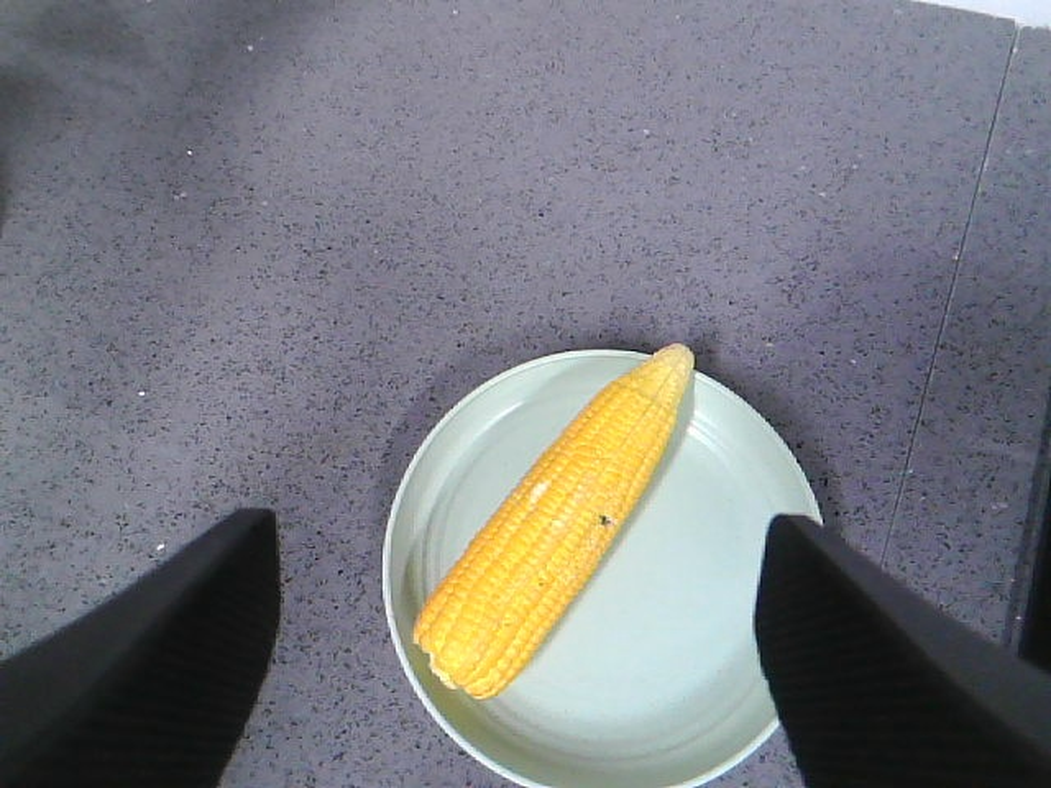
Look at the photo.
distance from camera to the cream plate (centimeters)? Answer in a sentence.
That's 35.4 centimeters.
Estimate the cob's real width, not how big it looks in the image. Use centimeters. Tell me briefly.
roughly 4.6 centimeters
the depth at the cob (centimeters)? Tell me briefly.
33.7 centimeters, roughly.
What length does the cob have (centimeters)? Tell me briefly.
17.9 centimeters end to end.
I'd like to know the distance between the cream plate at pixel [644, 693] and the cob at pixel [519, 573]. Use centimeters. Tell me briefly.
Straight line: 7.9 centimeters.
